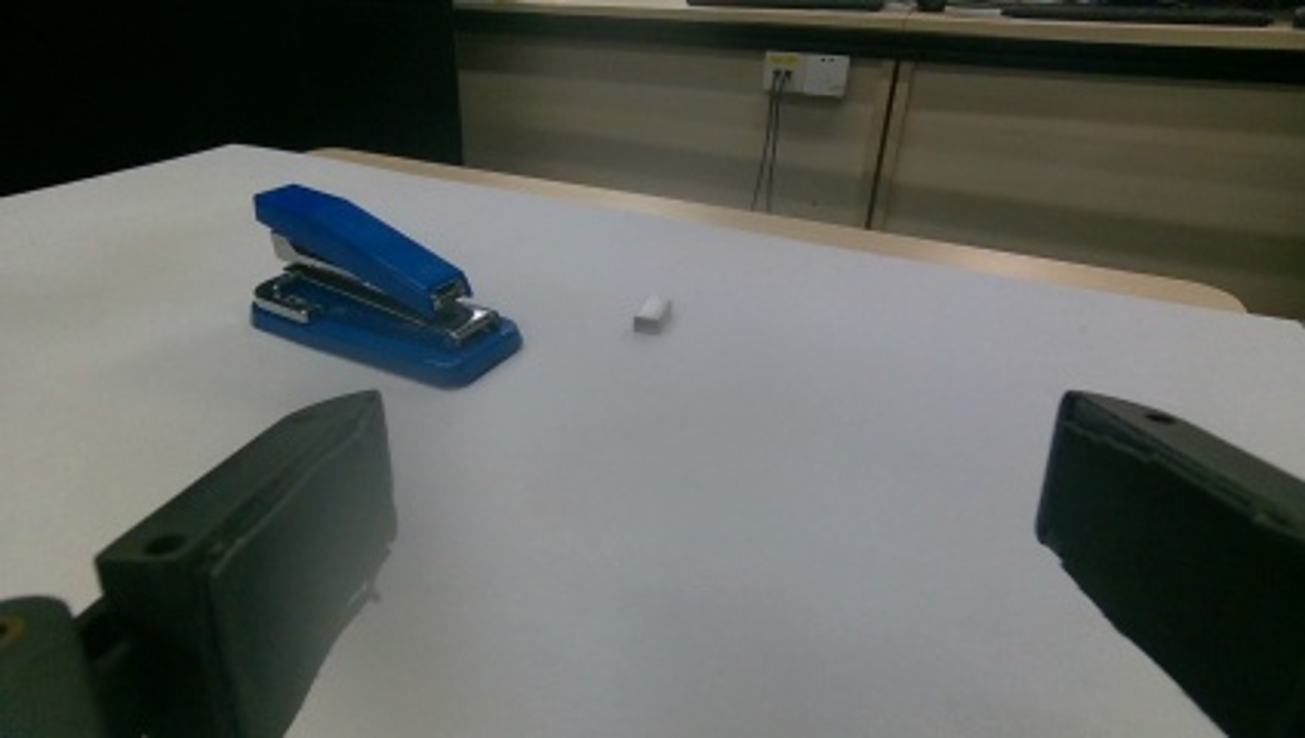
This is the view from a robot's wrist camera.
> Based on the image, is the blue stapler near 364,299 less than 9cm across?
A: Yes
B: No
A
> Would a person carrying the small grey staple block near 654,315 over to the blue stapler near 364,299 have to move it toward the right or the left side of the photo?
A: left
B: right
A
